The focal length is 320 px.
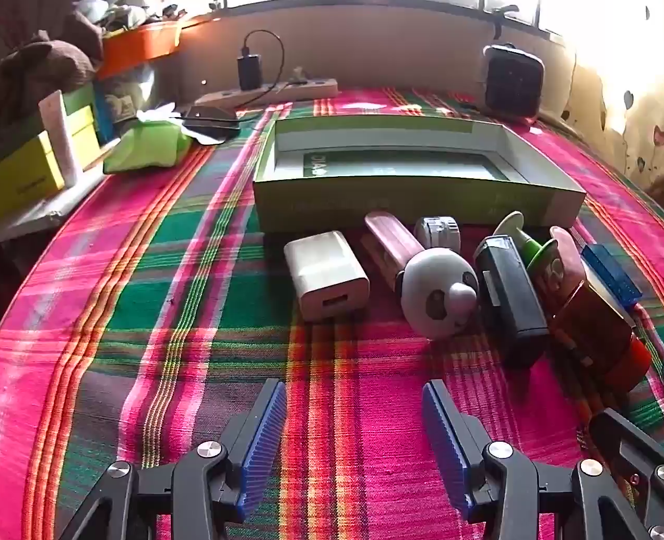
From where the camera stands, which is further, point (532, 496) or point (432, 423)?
point (432, 423)

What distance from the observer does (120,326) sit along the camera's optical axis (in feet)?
0.503

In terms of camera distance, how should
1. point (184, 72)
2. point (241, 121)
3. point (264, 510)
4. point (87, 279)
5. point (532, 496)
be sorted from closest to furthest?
point (532, 496)
point (264, 510)
point (87, 279)
point (241, 121)
point (184, 72)

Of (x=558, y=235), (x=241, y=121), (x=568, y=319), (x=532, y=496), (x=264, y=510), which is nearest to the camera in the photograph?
(x=532, y=496)

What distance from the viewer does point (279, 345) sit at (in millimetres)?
142

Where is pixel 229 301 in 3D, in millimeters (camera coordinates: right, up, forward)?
(-54, -16, 164)

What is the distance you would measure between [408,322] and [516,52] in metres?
0.526

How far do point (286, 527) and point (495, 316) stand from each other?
0.123m

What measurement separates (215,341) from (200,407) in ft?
0.110

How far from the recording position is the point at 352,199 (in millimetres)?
188

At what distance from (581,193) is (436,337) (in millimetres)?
178

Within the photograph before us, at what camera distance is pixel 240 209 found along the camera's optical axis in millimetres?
230

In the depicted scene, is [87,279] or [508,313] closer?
[508,313]

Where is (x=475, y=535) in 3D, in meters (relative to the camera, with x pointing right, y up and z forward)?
(0.049, -0.090, 0.075)

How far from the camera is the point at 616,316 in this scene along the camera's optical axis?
4.08 inches

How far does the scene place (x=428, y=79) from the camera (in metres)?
0.601

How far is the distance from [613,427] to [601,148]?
726mm

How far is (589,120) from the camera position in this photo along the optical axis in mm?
514

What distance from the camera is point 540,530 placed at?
0.070 meters

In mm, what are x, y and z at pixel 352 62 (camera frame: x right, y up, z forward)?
(36, 452, 593)

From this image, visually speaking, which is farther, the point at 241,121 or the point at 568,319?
the point at 241,121

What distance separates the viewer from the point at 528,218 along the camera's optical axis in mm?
203

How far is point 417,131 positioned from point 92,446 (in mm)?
354
